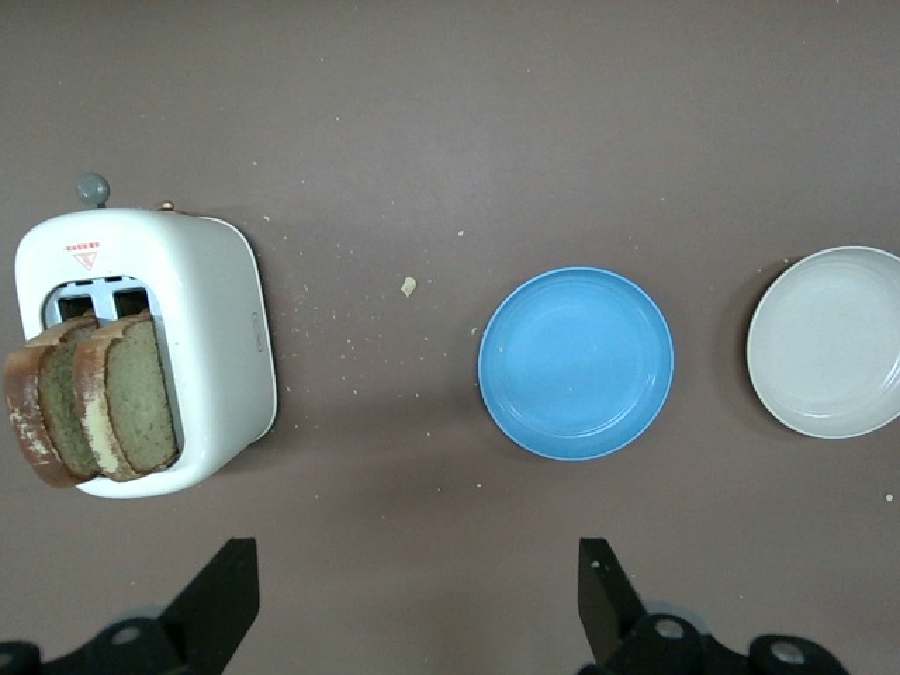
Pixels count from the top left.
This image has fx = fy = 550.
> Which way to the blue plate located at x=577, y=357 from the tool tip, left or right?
right
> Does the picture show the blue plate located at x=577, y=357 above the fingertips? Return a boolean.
true
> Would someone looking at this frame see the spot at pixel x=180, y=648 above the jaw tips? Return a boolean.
false
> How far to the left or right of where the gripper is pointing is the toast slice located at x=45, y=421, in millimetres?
247 millimetres left
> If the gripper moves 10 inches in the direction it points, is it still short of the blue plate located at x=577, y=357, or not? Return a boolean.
true
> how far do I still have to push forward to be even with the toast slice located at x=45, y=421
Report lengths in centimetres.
around 17.5 centimetres
